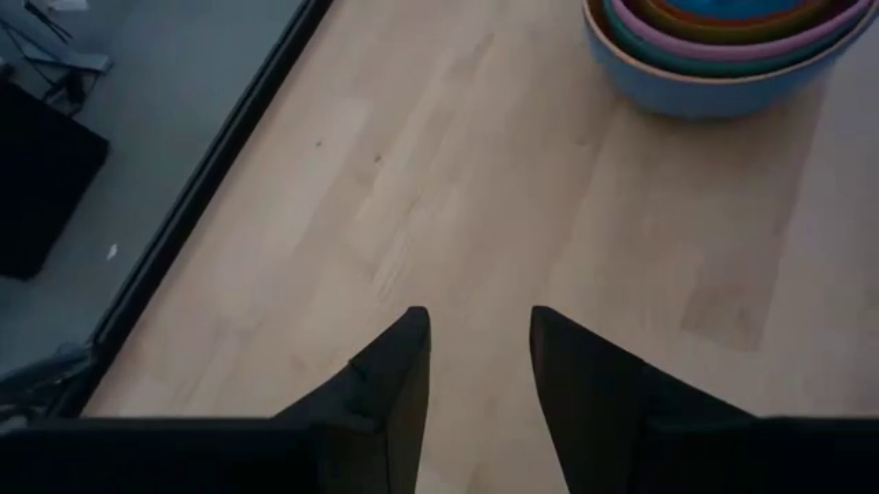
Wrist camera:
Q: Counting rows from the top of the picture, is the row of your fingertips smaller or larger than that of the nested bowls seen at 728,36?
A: Larger.
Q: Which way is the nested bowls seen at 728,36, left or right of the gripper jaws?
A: Right.
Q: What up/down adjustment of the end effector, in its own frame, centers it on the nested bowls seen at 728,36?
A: Up: 8.5 cm.
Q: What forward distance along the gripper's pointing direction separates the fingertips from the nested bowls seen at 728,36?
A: ~18.1 cm.
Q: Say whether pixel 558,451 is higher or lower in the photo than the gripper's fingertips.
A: Lower.
